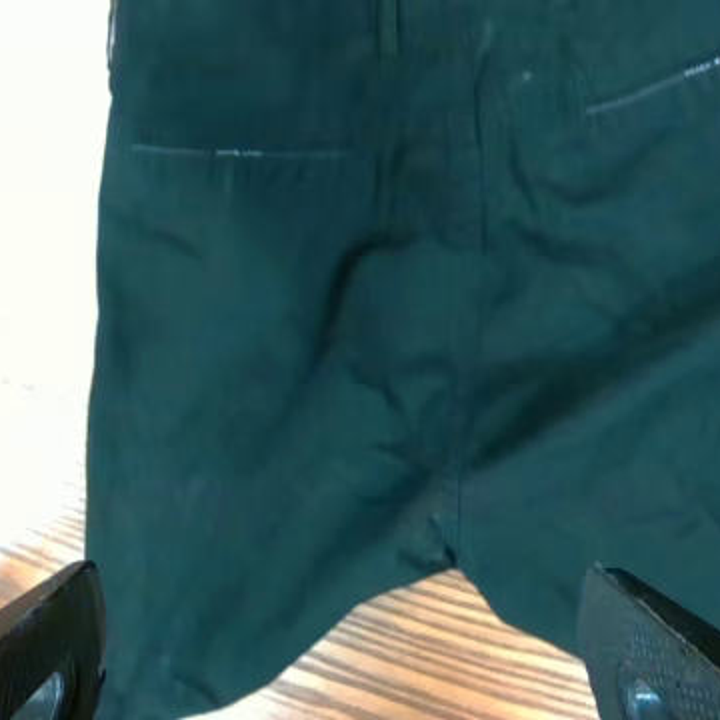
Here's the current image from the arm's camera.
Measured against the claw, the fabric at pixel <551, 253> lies right.
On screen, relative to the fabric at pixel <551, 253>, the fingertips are lower.
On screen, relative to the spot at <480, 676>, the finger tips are higher.
